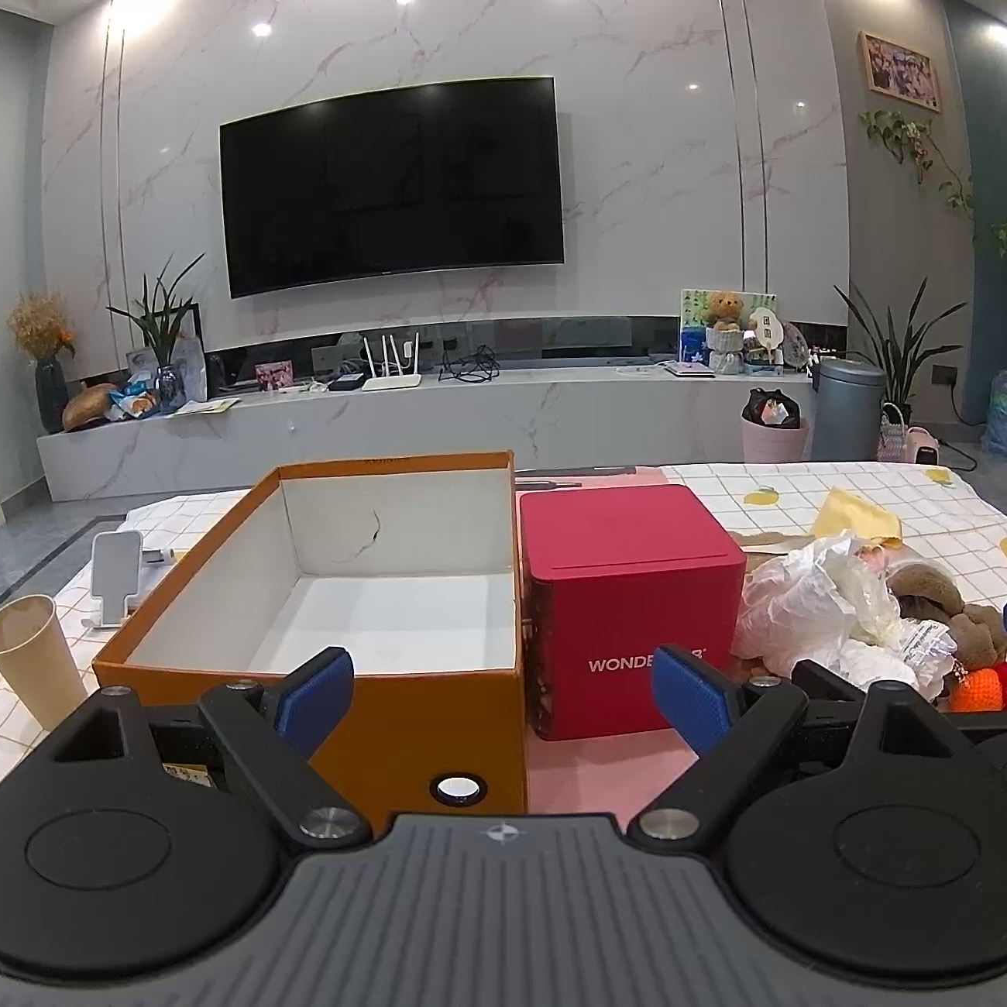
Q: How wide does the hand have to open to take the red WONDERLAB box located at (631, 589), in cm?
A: Around 11.8 cm across.
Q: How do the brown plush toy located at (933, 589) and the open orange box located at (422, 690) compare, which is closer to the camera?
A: Should be the open orange box.
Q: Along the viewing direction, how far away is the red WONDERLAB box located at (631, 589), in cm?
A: 28.9 cm from the camera.
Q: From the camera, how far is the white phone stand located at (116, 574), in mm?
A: Approximately 457 mm.
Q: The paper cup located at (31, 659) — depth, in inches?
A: I'd say 11.3 in.
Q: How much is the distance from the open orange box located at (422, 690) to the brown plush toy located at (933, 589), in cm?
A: Roughly 34.4 cm in a straight line.
